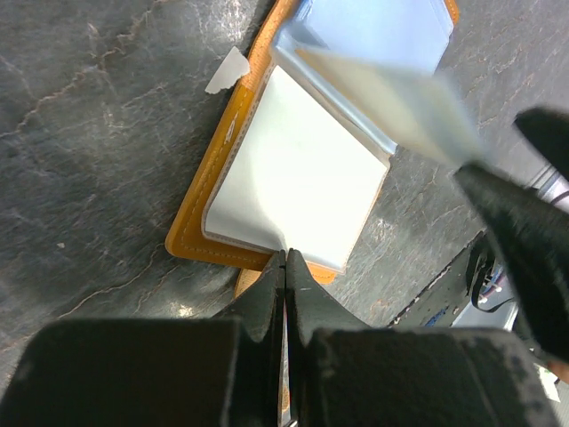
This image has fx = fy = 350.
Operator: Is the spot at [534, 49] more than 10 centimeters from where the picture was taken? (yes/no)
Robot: Yes.
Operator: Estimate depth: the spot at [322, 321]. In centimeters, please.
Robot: Approximately 7.7 centimeters.
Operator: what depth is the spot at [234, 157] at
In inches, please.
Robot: Approximately 4.6 inches.
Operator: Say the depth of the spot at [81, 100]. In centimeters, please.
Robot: Approximately 8.5 centimeters.
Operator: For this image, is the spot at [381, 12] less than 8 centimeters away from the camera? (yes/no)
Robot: No.
